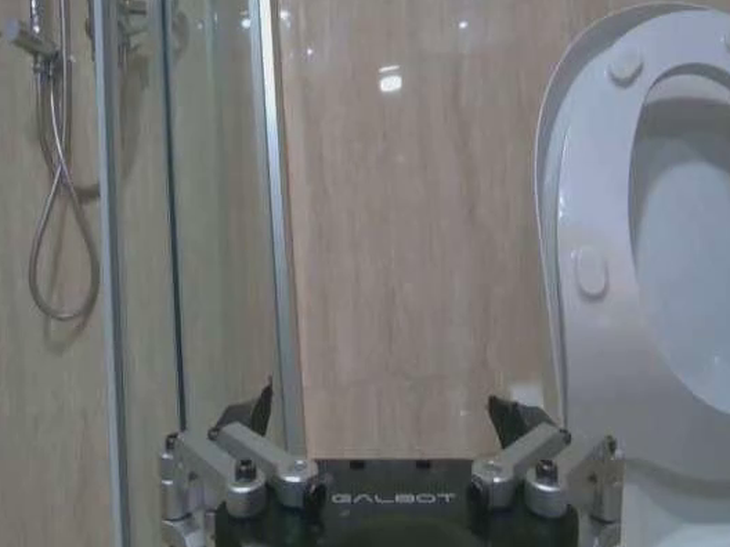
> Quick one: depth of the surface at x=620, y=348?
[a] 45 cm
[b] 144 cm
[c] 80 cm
a
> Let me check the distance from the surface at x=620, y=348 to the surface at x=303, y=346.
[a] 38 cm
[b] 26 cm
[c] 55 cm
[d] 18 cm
c
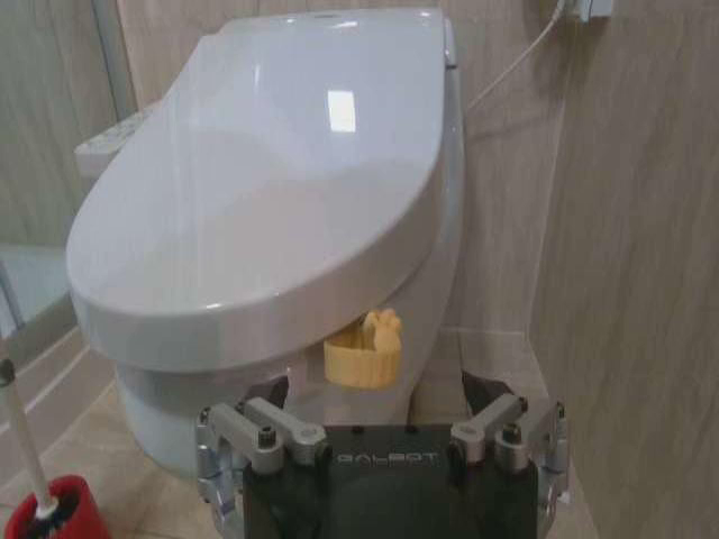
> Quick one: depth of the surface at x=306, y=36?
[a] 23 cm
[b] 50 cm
b
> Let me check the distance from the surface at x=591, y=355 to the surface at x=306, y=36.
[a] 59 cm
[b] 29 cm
a
